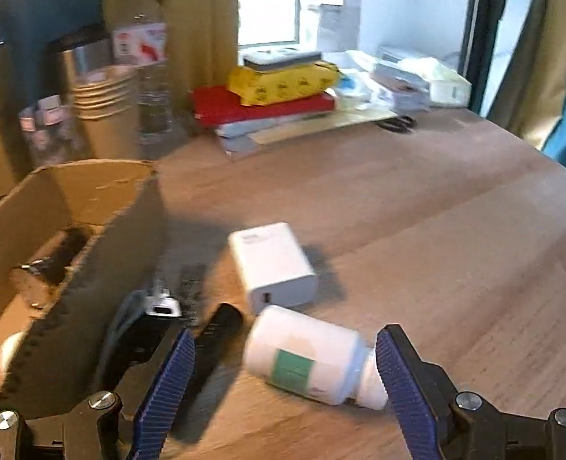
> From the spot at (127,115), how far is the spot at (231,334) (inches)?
That's roughly 10.1 in.
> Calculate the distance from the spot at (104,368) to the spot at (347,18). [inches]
I'd say 93.9 in.
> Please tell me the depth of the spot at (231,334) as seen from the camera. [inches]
About 8.1 in.
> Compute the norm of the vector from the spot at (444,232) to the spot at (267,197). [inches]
The distance is about 6.5 in.
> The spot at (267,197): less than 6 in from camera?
no
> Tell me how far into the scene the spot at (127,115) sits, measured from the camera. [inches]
About 13.0 in from the camera.
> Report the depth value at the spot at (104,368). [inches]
The spot at (104,368) sits about 7.0 in away.
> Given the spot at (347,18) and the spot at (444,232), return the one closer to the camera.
The spot at (444,232) is in front.
